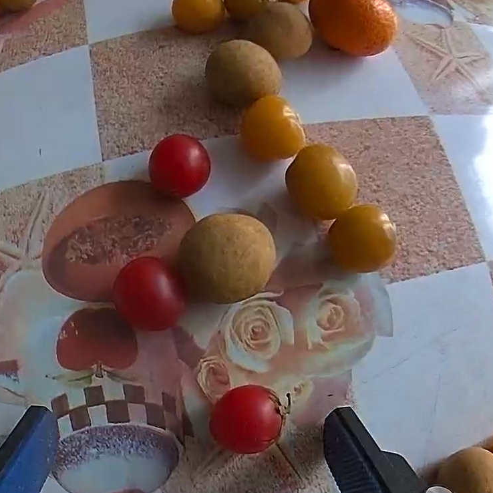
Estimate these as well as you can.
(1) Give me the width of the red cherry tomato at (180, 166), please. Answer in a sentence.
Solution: I'd estimate 19 mm.
